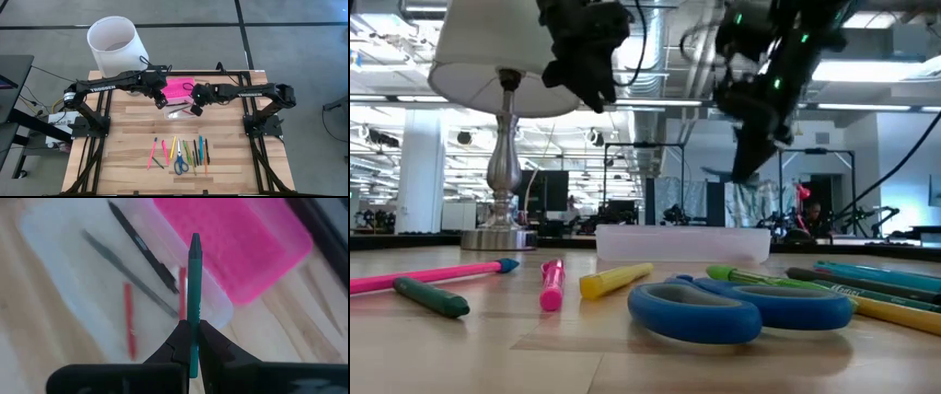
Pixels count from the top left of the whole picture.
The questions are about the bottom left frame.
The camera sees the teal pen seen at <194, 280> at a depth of 10 cm.
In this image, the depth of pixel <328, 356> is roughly 23 cm.
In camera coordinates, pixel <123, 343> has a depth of 20 cm.
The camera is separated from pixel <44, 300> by 21 cm.
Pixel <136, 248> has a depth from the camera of 22 cm.
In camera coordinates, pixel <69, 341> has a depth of 20 cm.
